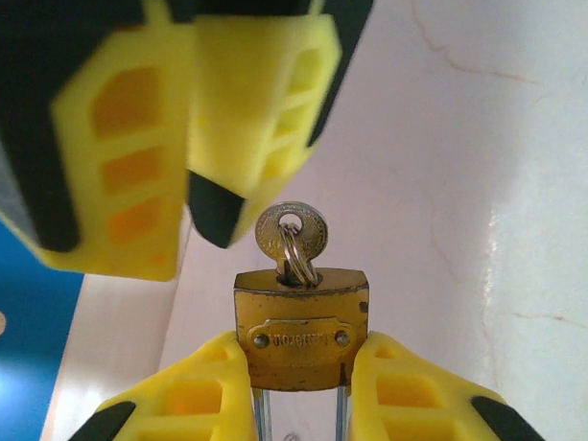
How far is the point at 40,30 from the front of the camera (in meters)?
0.036

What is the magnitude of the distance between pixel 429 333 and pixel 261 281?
0.530ft

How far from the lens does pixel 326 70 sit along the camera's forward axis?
0.081m

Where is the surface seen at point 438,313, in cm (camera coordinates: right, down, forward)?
(8.2, 5.3, 21.3)

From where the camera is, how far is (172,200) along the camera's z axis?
6.8 cm

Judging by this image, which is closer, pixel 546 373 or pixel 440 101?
pixel 546 373

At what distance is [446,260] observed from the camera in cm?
21.7

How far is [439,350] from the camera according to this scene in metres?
0.207

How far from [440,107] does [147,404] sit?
0.803 ft

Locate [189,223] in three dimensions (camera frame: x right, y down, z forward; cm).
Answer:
(-16.4, 0.5, 59.5)

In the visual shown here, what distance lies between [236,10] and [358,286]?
6.1 centimetres

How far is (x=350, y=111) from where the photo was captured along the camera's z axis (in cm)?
32.7

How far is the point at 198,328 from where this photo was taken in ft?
1.561

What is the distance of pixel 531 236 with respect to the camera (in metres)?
0.183

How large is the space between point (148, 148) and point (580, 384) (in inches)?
7.40

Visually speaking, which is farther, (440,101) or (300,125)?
(440,101)

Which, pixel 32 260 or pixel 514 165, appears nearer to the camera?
pixel 514 165

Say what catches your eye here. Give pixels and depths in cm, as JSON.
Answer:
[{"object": "key", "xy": [293, 229], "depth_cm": 8.8}, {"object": "small brass padlock", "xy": [301, 326], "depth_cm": 8.0}]
